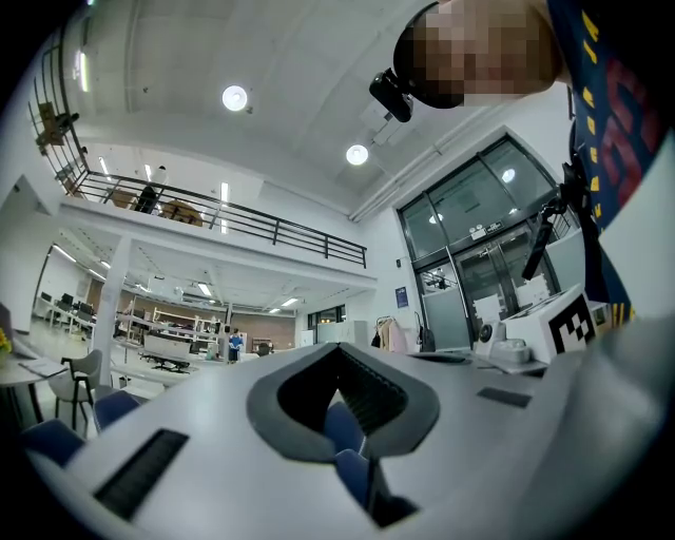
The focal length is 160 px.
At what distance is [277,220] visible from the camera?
3.370 m

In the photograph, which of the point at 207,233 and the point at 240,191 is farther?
the point at 240,191

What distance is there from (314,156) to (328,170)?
0.633 metres

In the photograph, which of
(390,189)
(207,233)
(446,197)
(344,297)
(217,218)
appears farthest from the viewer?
(344,297)

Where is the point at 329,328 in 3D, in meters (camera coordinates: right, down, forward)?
(-0.250, 2.174, 5.393)

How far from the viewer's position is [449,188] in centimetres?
326.3

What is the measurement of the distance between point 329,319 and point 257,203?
477.3 cm

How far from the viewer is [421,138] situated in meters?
3.328

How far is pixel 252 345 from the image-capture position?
19.449 ft

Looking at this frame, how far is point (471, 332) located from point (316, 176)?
550.3cm

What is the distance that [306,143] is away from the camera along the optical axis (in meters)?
3.804

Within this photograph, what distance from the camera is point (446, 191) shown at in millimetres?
3325

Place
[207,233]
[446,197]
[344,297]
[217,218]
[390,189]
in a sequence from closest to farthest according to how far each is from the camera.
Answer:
1. [207,233]
2. [217,218]
3. [446,197]
4. [390,189]
5. [344,297]

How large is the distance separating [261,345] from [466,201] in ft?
27.867

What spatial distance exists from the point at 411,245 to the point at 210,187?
6.293 metres

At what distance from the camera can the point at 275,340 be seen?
21.103ft

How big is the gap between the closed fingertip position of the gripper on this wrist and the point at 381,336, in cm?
341.5

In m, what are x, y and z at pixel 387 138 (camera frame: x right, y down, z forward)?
(1.289, -3.255, 3.300)

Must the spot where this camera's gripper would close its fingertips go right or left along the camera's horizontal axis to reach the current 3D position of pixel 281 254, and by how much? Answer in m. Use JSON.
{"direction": "left", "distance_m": 1.046}

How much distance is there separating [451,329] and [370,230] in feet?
11.578

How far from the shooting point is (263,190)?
362.7cm

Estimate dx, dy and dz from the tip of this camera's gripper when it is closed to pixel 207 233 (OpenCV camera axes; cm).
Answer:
(-211.2, -59.6, 204.3)

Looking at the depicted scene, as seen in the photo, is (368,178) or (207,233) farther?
(368,178)

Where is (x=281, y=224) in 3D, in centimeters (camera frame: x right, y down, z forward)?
(-126.8, -97.8, 346.5)

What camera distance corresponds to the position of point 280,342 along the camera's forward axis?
6508mm

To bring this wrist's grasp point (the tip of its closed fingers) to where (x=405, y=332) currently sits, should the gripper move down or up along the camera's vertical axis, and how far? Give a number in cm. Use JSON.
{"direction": "down", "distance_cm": 132.8}

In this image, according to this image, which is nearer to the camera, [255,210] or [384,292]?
[255,210]
